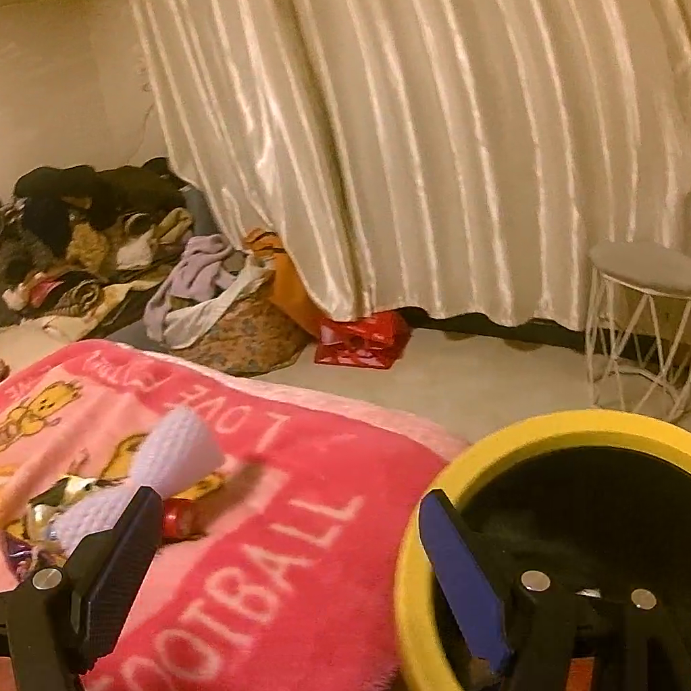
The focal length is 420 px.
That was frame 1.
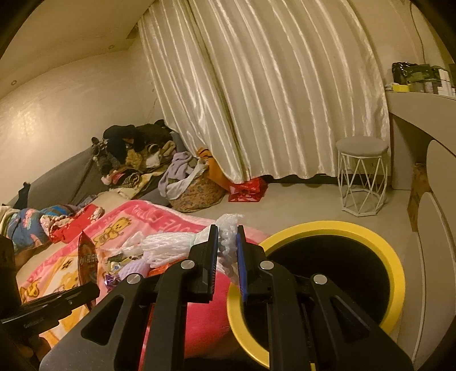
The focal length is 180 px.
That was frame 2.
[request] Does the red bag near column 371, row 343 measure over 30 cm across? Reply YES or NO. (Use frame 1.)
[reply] NO
